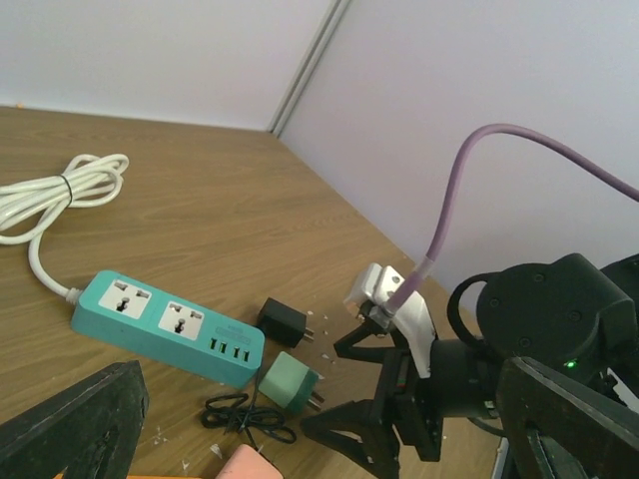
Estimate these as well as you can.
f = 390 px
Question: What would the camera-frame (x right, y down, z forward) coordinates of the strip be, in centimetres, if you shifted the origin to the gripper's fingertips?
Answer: -13.0, 3.4, 23.5

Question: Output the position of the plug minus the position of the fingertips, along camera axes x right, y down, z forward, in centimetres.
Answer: -3.9, 4.8, 31.7

